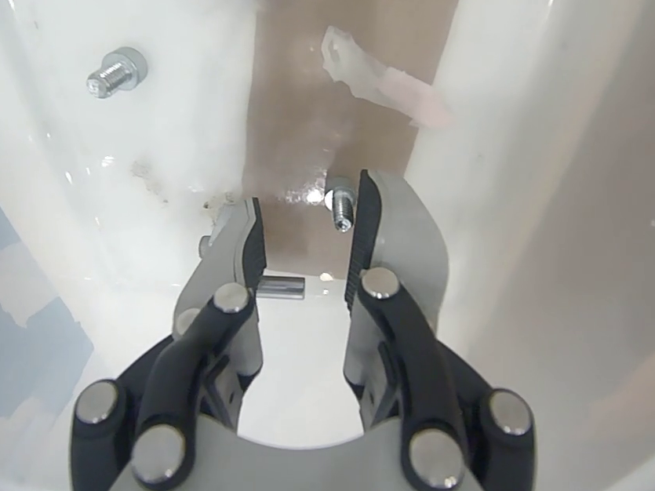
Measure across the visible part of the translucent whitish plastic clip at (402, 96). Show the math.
Actual size ≈ 5.1 cm
Edge pixels: (320, 46), (447, 124)
Apparent size = √((447 − 320)² + (124 − 46)²) = 149 px
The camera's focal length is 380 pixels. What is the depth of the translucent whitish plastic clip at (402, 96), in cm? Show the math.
Depth = focal length × actual size ÷ apparent size = 380 × 5.1 ÷ 149 = 13.0 cm
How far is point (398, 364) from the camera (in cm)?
7.3
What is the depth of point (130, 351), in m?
0.232
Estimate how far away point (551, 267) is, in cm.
14.3
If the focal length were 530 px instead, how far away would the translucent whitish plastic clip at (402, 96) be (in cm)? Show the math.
Depth = focal length × actual size ÷ apparent size = 530 × 5.1 ÷ 149 = 18.1 cm
